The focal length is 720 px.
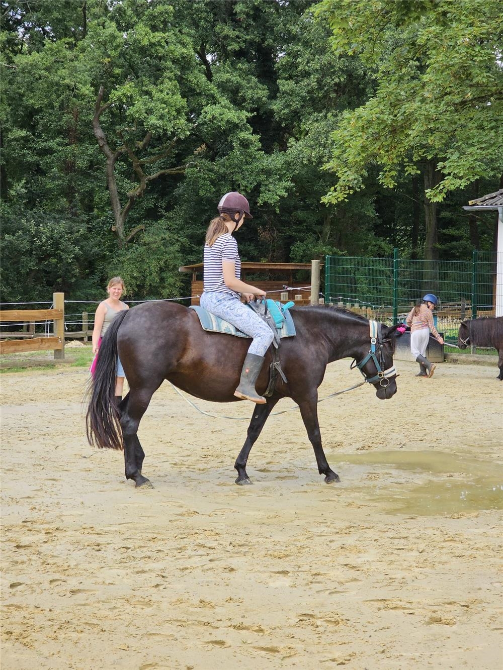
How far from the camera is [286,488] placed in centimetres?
617

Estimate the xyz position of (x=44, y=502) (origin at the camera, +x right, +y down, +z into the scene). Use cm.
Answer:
(-161, 130, 554)

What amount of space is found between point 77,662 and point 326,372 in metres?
11.6

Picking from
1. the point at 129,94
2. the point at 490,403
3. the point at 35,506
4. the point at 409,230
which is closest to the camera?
the point at 35,506

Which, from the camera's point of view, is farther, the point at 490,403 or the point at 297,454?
the point at 490,403

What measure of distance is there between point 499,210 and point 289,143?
14003 mm

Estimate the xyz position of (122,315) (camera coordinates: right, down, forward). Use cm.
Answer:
(-111, -16, 617)

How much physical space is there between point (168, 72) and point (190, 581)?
2758 centimetres

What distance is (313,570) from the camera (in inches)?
164

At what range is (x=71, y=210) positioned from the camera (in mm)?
31078

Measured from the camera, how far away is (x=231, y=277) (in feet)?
19.7

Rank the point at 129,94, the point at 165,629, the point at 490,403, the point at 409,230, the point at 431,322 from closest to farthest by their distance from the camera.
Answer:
the point at 165,629 < the point at 490,403 < the point at 431,322 < the point at 129,94 < the point at 409,230

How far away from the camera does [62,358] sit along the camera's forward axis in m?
15.2

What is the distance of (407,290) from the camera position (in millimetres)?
20719

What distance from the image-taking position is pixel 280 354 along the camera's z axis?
637cm

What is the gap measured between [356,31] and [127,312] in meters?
10.5

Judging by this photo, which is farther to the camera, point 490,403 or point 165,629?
point 490,403

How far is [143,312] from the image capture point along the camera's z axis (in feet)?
20.0

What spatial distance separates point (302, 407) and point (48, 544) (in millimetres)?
2652

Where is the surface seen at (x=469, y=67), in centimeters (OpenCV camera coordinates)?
(383, -470, 1255)

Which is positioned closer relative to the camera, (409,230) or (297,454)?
(297,454)

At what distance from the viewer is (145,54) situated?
28812mm

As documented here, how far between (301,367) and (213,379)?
81cm
